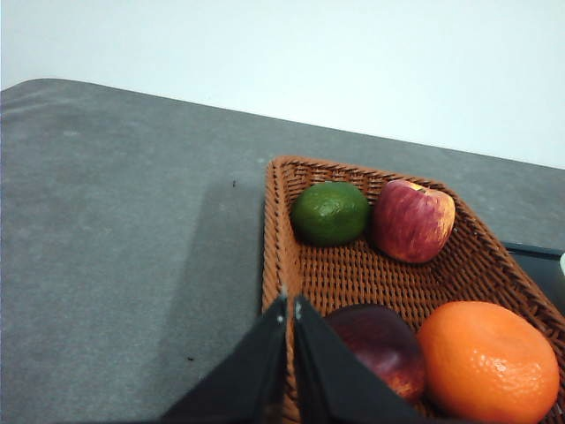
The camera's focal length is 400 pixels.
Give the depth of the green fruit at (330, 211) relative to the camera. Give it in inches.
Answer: 13.5 in
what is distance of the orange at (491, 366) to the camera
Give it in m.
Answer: 0.209 m
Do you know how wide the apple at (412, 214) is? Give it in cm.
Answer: 6.8 cm
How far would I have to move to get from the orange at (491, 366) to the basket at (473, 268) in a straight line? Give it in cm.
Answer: 13.8 cm
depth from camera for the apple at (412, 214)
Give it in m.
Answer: 0.340 m
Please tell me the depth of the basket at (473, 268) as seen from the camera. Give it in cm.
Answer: 33.5 cm
